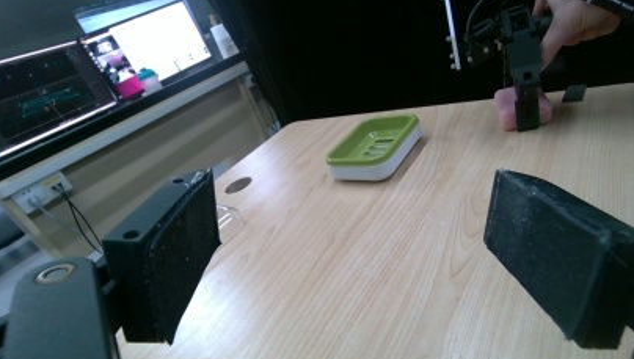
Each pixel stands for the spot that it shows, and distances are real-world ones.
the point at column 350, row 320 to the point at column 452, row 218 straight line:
139 mm
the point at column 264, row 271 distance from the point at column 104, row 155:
1671 mm
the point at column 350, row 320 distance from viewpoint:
266 mm
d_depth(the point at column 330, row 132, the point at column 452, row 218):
315 mm
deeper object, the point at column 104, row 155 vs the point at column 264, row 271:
the point at column 104, row 155
